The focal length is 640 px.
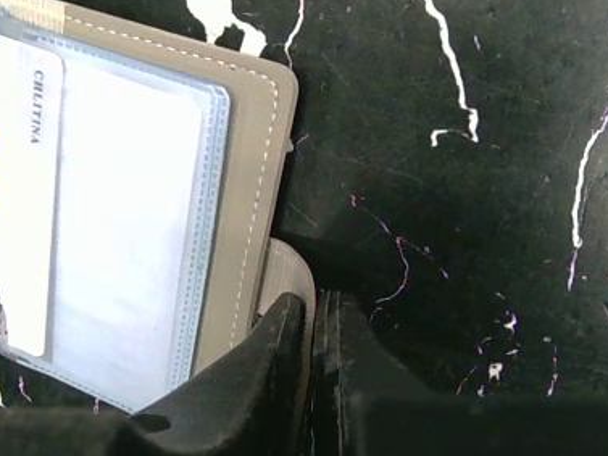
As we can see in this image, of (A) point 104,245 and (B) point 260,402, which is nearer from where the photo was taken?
(B) point 260,402

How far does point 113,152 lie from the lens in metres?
0.152

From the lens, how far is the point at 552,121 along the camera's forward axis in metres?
0.125

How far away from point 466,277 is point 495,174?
25 millimetres

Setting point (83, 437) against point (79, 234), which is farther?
point (79, 234)

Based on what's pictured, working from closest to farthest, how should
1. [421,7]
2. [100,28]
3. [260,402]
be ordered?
[260,402], [421,7], [100,28]

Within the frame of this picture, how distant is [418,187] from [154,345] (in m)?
0.082

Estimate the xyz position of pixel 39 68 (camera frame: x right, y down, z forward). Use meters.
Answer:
(-0.061, -0.037, 0.152)

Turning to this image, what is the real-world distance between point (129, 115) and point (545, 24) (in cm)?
9.2

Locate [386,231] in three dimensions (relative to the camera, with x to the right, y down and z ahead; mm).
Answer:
(19, 1, 145)

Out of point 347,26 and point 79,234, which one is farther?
point 79,234

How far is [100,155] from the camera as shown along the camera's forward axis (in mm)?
154

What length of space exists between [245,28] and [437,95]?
45 mm

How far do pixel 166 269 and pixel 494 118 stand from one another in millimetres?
86

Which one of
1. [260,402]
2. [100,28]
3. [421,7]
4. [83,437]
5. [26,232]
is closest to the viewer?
[83,437]

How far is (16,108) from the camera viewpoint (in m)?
0.157

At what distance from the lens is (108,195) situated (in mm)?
157

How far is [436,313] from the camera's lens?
5.83 inches

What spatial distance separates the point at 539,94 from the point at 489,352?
6.1 cm

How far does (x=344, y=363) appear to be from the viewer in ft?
0.317

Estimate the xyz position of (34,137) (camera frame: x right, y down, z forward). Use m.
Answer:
(-0.065, -0.022, 0.158)

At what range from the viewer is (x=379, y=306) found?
149 millimetres

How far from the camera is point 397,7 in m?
0.128
